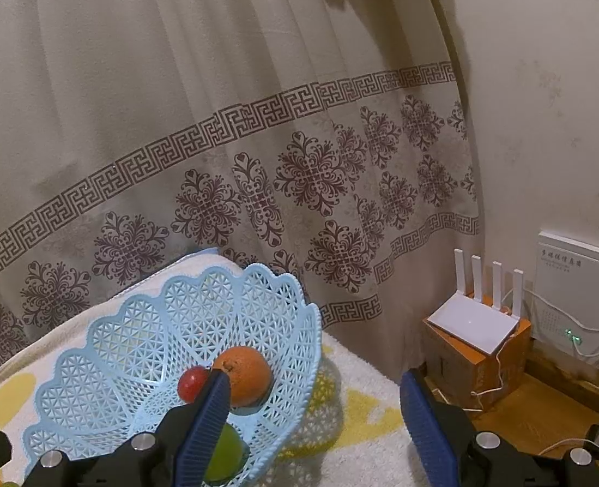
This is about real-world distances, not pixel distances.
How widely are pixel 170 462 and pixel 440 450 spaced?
0.227ft

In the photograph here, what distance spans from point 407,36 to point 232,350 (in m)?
0.777

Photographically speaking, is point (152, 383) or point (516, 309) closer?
point (152, 383)

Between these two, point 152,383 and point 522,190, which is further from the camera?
point 522,190

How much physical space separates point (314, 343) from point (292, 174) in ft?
1.405

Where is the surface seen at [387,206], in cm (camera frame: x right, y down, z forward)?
(20.2, -8.8, 75.7)

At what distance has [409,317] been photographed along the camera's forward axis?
85.1cm

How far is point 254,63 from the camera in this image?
46.5 centimetres

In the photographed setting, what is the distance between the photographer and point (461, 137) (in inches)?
27.50

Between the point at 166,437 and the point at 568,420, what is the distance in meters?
1.039

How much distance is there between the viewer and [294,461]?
14.7 centimetres

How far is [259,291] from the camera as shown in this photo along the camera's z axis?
23.9 centimetres

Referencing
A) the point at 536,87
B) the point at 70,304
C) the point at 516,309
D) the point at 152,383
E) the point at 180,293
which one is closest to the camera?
the point at 152,383

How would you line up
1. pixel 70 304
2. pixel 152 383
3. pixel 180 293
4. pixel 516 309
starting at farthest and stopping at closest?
pixel 516 309, pixel 70 304, pixel 180 293, pixel 152 383

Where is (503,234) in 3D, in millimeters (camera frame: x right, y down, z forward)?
(531, -39, 765)

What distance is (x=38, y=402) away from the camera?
16.5cm

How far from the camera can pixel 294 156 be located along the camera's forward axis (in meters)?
0.537

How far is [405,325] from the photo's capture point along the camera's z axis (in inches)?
33.17

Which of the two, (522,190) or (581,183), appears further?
(522,190)

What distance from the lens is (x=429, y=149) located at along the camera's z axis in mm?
777

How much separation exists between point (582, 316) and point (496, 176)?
406mm

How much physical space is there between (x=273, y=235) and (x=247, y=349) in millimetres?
320

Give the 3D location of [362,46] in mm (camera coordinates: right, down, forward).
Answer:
(130, -436, 635)
